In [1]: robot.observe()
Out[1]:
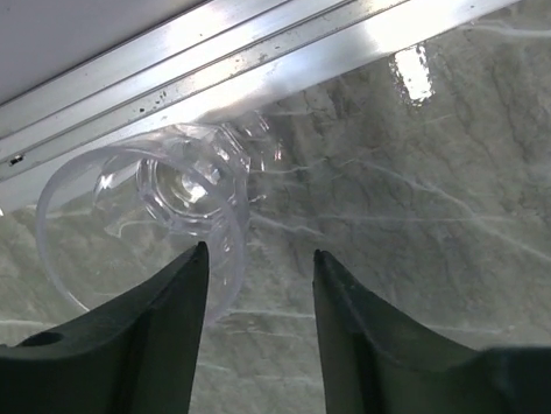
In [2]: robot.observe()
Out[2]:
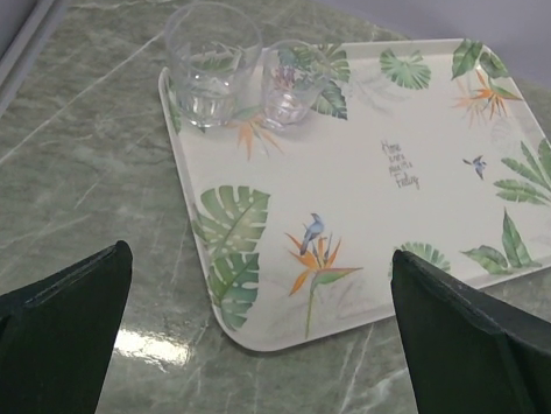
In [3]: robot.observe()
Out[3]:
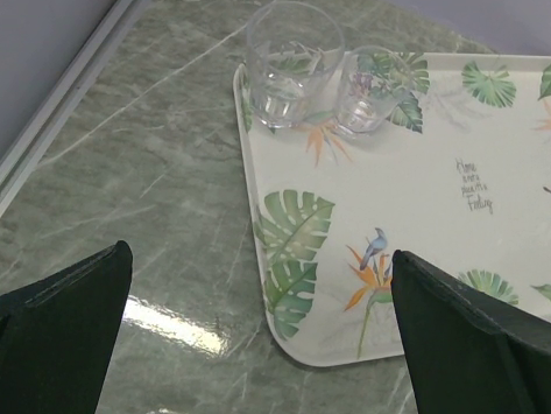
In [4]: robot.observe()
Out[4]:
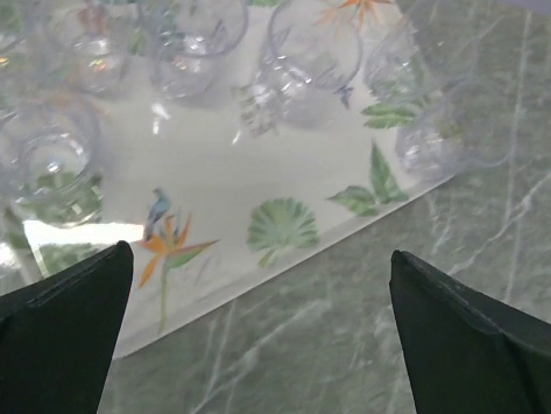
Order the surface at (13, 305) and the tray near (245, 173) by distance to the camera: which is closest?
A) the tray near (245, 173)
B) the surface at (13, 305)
B
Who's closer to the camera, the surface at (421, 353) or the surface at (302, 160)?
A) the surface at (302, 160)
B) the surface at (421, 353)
B
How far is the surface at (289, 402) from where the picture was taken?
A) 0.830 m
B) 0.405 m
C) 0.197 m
B
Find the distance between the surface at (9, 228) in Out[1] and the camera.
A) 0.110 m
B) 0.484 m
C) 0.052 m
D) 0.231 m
D
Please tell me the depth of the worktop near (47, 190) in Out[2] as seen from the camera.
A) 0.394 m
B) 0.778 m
A
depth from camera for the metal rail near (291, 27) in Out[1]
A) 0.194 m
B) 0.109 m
A
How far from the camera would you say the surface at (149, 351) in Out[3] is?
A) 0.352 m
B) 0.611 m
A
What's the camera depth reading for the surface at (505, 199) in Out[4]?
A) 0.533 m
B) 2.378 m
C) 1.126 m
A
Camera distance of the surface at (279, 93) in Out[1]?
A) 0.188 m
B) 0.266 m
A
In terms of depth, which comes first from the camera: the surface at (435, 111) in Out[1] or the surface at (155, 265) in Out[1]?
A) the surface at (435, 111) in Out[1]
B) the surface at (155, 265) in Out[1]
A
